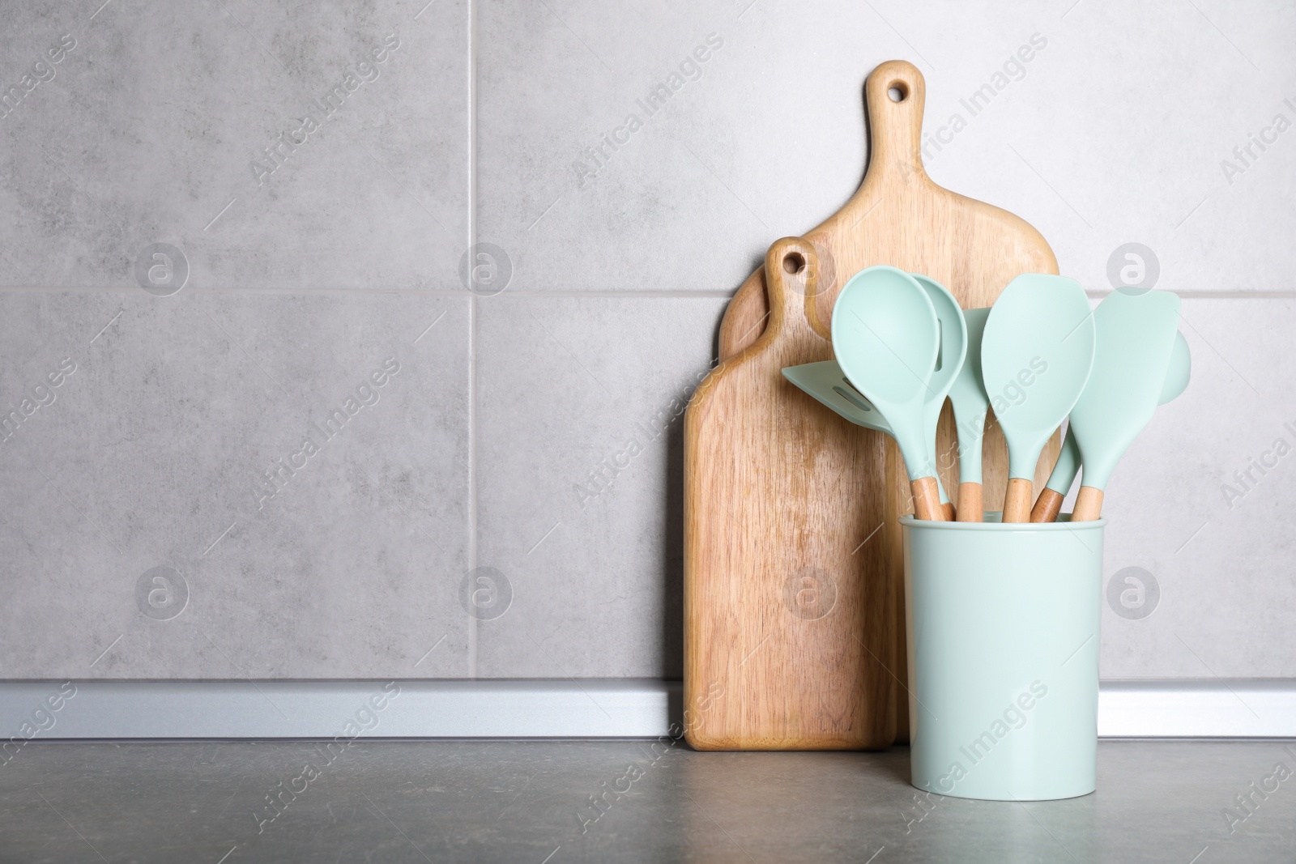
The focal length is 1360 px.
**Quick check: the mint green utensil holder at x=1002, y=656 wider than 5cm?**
yes

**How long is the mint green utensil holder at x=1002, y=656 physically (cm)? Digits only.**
17.0

